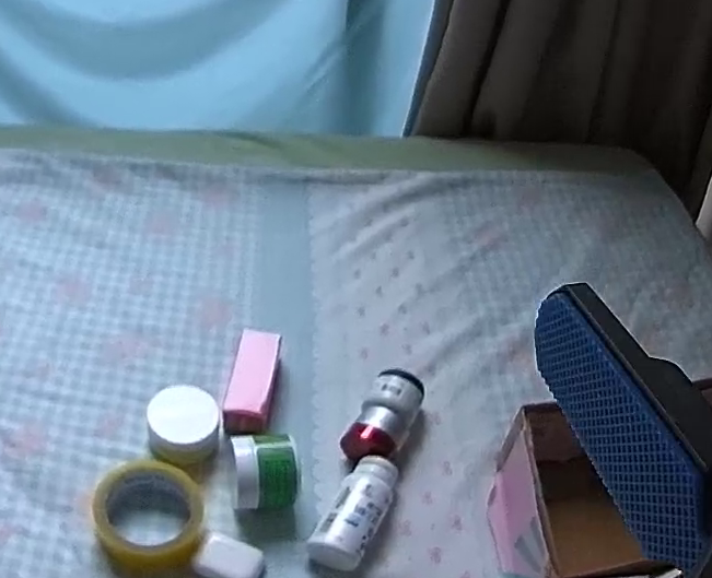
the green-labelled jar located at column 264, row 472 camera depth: 56.8 cm
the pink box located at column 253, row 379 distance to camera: 66.0 cm
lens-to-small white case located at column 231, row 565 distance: 54.3 cm
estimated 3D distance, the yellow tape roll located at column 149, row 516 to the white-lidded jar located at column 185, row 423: 9.6 cm
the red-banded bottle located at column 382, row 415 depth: 64.3 cm
